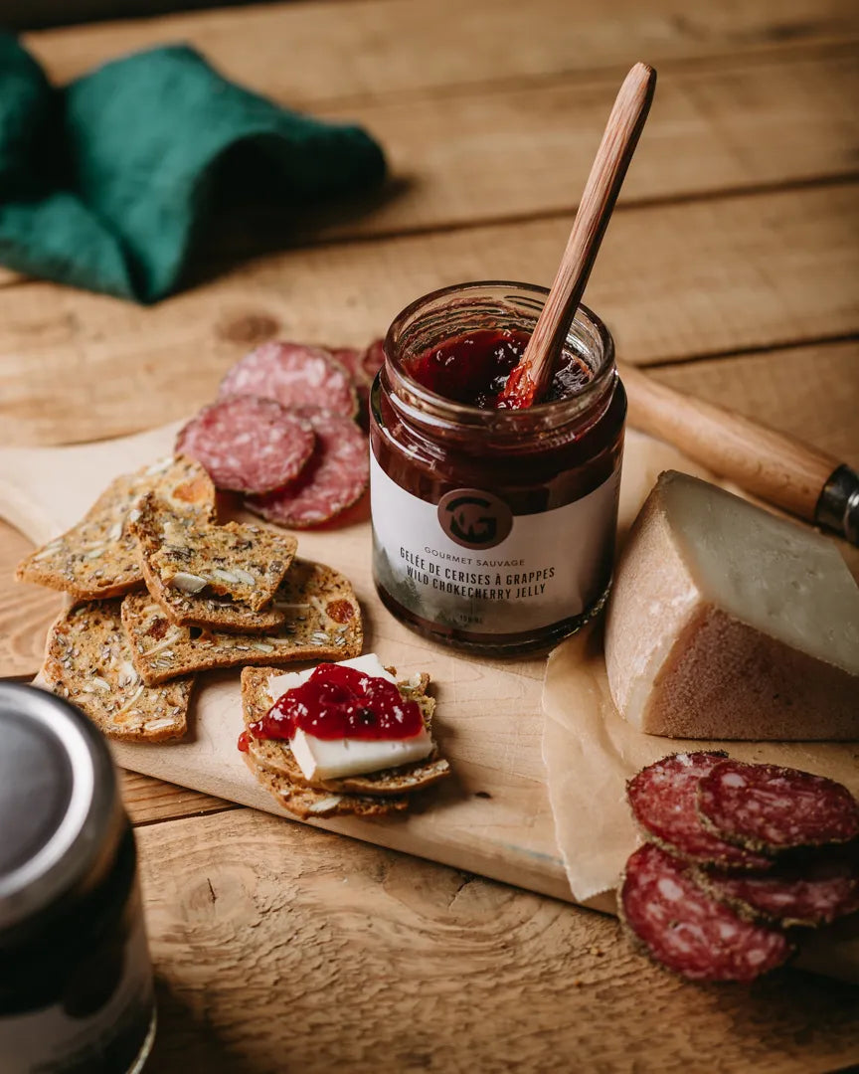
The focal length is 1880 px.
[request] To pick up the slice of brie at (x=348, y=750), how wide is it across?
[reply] approx. 0.033 meters
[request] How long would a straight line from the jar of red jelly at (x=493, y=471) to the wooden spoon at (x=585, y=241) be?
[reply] approx. 0.065 meters
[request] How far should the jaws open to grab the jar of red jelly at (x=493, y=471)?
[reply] approx. 0.068 meters
